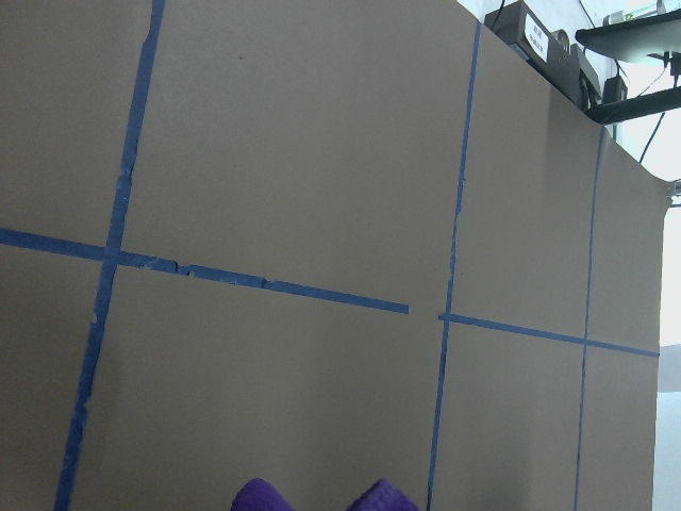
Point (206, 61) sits 401 millimeters from the camera.
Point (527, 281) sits 735 millimeters from the camera.
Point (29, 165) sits 317 millimeters from the camera.
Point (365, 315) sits 514 millimeters from the camera.
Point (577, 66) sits 970 millimeters from the camera.
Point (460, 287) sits 624 millimeters from the camera.
